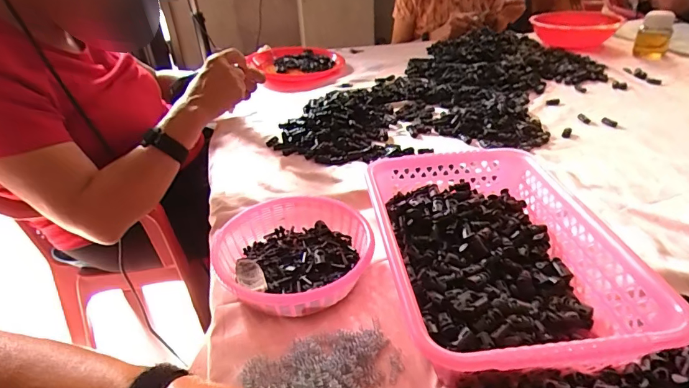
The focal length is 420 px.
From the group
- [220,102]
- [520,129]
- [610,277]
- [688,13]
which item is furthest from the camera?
[688,13]

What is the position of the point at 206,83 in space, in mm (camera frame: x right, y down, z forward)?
(-210, -168, 638)

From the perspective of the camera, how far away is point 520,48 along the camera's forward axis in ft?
3.702

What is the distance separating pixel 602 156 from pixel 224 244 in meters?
0.595

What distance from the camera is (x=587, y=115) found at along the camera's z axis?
2.624 ft

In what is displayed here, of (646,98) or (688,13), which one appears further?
(688,13)

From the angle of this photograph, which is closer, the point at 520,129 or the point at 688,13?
the point at 520,129

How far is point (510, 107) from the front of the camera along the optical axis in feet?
2.538

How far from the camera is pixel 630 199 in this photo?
56.8 cm

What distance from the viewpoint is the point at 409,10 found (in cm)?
147.2

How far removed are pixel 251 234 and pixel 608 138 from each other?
0.627 m

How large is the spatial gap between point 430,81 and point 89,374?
897 millimetres

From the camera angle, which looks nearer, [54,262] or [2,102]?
[2,102]

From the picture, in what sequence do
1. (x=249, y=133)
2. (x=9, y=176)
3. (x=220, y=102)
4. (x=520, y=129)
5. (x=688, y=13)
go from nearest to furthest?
(x=9, y=176) < (x=220, y=102) < (x=520, y=129) < (x=249, y=133) < (x=688, y=13)

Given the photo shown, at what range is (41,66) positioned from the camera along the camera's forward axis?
1.920 ft

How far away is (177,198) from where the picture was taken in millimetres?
782

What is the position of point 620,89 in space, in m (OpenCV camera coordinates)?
(0.607, -0.229, 0.924)

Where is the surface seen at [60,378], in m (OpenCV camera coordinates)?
(-0.164, 0.107, 0.244)

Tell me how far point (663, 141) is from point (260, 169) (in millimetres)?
679

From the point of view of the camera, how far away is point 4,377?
0.241m

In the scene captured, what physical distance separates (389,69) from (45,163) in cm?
79.6

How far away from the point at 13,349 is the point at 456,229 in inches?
15.54

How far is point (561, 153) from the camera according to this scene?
69.1cm
